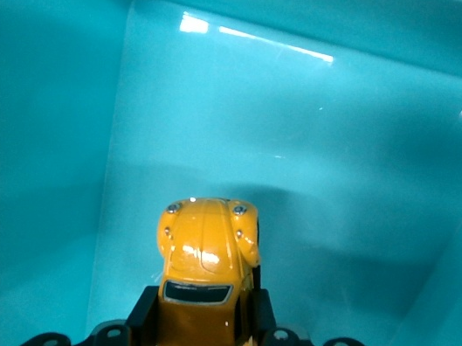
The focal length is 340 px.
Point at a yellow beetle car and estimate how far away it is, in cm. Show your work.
Position in the image: (203, 283)
Endpoints: (158, 297), (256, 297)
Apparent size = 256 - 158 = 98 px
Actual size ≈ 4.2 cm
Distance from the camera = focal length * actual size / apparent size = 340 * 4.2 / 98 = 14.6 cm
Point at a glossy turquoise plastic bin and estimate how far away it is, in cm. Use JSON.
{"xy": [24, 152], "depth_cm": 15.9}
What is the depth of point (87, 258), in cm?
25.3
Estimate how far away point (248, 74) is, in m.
0.196
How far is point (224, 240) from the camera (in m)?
0.143
